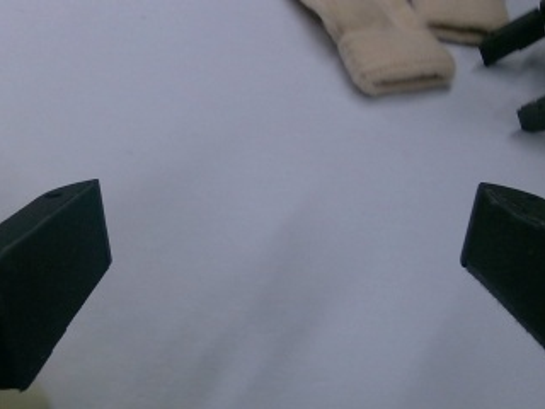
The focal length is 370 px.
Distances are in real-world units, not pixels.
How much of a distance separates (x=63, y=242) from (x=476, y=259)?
0.086 m

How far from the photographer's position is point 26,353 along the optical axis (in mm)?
59

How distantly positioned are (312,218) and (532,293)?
0.450ft

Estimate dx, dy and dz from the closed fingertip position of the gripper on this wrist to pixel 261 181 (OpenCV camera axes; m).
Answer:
(-0.013, -0.015, 0.102)

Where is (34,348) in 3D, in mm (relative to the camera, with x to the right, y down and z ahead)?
(-40, 24, 61)

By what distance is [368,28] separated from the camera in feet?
0.879

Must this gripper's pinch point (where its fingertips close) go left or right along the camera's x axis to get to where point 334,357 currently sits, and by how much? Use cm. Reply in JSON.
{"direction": "right", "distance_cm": 2.1}

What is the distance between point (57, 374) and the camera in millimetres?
153

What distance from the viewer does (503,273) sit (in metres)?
0.075

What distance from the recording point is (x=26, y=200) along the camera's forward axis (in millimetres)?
197

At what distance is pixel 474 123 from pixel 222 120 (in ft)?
0.550

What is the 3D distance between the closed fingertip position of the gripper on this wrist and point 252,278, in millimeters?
79

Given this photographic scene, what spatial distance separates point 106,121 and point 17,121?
0.182 feet

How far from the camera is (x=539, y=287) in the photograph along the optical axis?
0.067 meters

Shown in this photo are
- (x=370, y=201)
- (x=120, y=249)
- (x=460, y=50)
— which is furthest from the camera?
(x=460, y=50)

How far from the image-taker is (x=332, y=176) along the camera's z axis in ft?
0.718

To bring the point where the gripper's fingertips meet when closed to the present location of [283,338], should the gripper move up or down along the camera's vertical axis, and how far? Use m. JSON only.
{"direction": "down", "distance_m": 0.058}

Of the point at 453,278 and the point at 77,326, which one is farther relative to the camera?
the point at 453,278

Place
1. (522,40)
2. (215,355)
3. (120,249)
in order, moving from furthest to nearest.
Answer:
(522,40)
(120,249)
(215,355)

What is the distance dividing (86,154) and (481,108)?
0.262m

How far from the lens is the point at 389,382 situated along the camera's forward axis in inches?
6.26

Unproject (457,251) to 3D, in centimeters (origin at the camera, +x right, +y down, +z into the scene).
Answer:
(9.7, 2.5, 19.6)

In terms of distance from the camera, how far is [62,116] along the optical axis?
0.766ft

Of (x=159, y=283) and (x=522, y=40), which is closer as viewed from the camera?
(x=159, y=283)

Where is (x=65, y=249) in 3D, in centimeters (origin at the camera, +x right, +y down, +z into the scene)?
(-3.9, 0.9, 6.9)

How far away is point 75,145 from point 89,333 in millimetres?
116

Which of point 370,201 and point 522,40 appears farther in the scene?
point 522,40
